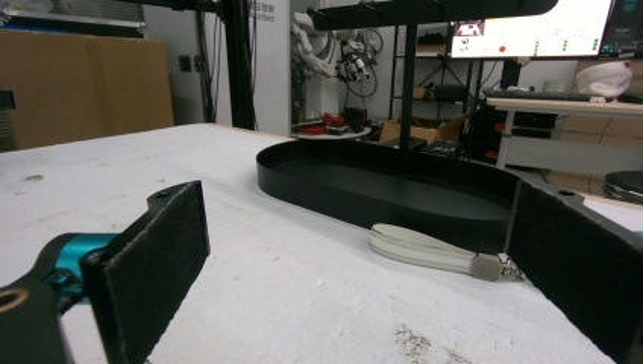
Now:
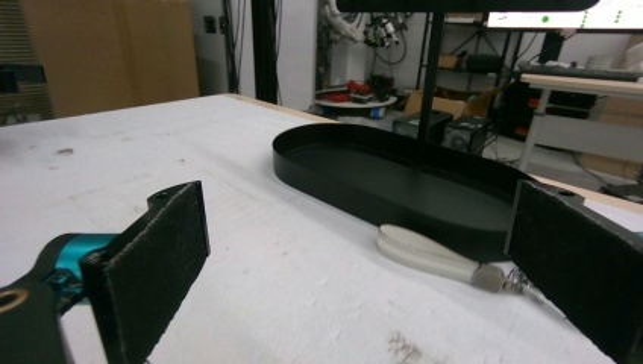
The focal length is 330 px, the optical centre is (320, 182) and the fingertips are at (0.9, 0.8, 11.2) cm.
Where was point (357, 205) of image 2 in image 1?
[347, 210]
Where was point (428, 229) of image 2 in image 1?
[421, 226]
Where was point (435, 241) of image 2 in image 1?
[430, 236]
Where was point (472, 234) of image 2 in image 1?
[465, 225]
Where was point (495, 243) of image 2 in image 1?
[489, 232]
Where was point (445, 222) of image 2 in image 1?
[437, 215]
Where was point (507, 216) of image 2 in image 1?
[495, 212]
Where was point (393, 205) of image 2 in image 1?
[384, 204]
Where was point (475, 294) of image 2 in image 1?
[475, 283]
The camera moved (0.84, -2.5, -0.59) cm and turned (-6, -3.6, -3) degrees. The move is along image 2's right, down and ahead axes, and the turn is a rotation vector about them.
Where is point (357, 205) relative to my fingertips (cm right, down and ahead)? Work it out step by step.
Match in image 1: (347, 210)
Lens distortion: small
With the camera's turn undone = (347, 210) rotated by (6, 3.6, 3) degrees = (367, 177)
Parallax in y = 177 − 205 = -28 px
Pixels from centre = 177 − 182 = -5 px
Depth = (focal length × move down − pixels from centre × move ahead) ÷ parallax = (330 × (-2.5) − (-5) × (-0.59)) ÷ (-28) = (-825 − 2.95) ÷ (-28) = -827.95 ÷ (-28) = 29.6 cm
Right of the camera = (x − centre x) × depth ÷ focal length = (357 − 320) × 29.6 ÷ 330 = 3.3 cm
Down from the camera = (y − centre y) × depth ÷ focal length = (205 − 182) × 29.6 ÷ 330 = 2.1 cm
From the fingertips = (right, down, depth) − fingertips = (3.3, 2.1, 29.6) − (0.9, 0.8, 11.2) = (2.4, 1.3, 18.4) cm
Between the fingers? no
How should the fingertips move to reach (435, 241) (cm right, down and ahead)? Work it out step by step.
Match in image 1: (430, 236)
Lens distortion: small
With the camera's turn undone = (430, 236) rotated by (6, 3.6, 3) degrees = (450, 208)
Parallax in y = 208 − 241 = -33 px
Pixels from centre = 208 − 182 = 26 px
Depth = (focal length × move down − pixels from centre × move ahead) ÷ parallax = (330 × (-2.5) − 26 × (-0.59)) ÷ (-33) = (-825 − (-15.34)) ÷ (-33) = -809.66 ÷ (-33) = 24.5 cm
Right of the camera = (x − centre x) × depth ÷ focal length = (435 − 320) × 24.5 ÷ 330 = 8.5 cm
Down from the camera = (y − centre y) × depth ÷ focal length = (241 − 182) × 24.5 ÷ 330 = 4.4 cm
From the fingertips = (right, down, depth) − fingertips = (8.5, 4.4, 24.5) − (0.9, 0.8, 11.2) = (7.6, 3.6, 13.3) cm
Between the fingers? no
